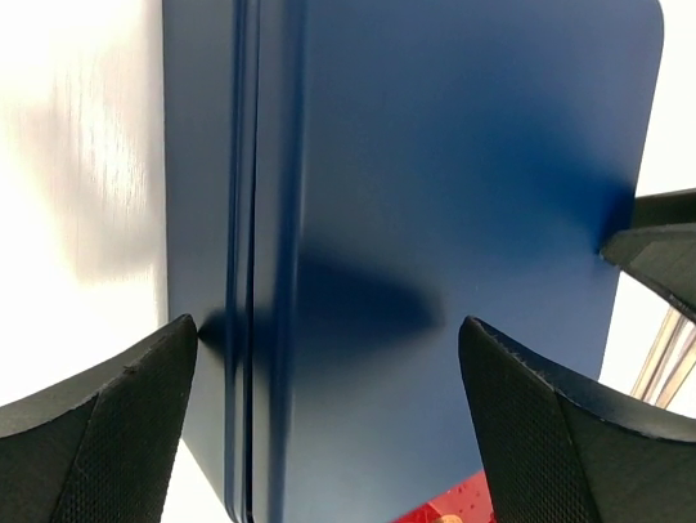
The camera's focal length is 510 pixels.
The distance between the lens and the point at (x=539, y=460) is 94 millimeters.
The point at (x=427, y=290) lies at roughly 149 millimeters from the camera.
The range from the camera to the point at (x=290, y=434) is 131 millimeters.
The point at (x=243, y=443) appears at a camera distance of 138 millimeters.
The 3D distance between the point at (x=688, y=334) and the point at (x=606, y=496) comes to 530 millimeters.
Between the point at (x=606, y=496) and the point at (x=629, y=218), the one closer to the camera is the point at (x=606, y=496).
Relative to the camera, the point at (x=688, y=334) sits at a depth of 505 millimeters.
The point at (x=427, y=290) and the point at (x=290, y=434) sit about 56 millimeters from each other.
